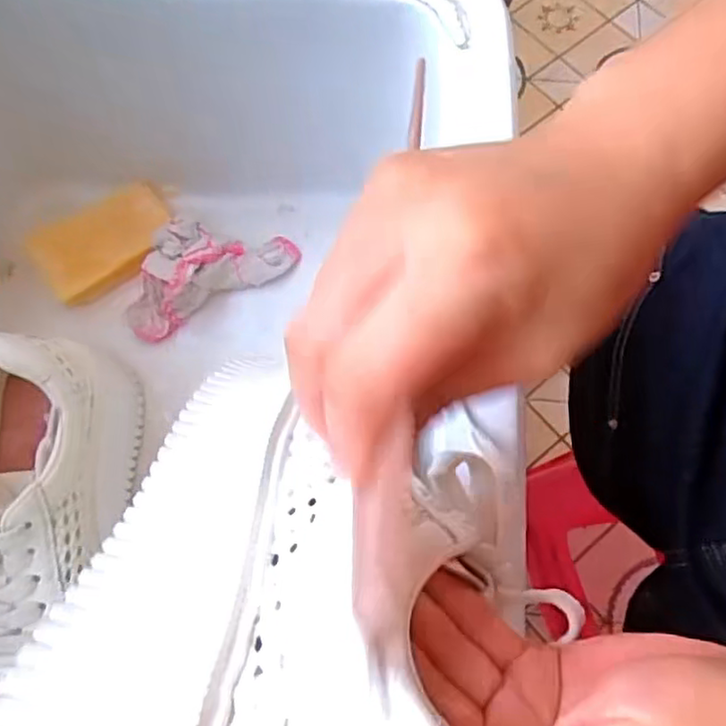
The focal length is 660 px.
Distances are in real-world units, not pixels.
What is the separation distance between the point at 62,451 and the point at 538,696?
0.263m

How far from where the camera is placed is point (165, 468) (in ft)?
0.781

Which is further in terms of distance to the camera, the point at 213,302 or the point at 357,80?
the point at 213,302

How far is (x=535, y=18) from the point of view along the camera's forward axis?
1.245 meters

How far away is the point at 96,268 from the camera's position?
1.513 ft

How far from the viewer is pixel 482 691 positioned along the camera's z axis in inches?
7.43

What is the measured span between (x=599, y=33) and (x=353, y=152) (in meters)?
1.016

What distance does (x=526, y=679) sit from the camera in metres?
0.196

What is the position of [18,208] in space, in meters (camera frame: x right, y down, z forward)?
(-0.247, -0.111, 0.474)

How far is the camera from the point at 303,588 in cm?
18.7

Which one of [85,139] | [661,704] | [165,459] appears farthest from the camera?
[85,139]

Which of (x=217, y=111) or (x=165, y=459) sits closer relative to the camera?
(x=165, y=459)

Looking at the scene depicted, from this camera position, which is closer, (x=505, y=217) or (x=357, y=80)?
(x=505, y=217)

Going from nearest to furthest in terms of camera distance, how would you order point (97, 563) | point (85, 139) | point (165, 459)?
point (97, 563) < point (165, 459) < point (85, 139)

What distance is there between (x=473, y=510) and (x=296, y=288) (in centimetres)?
27.6

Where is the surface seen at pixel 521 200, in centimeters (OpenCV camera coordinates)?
(3.7, -3.8, 15.3)

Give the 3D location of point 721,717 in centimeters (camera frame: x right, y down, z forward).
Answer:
(7.7, 7.6, 14.2)

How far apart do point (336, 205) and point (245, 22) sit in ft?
0.459

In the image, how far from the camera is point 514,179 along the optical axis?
154 mm

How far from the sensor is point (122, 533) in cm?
21.5

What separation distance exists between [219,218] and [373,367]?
0.383 metres

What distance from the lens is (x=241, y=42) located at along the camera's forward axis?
388 mm

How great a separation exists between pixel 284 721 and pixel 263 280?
350 mm
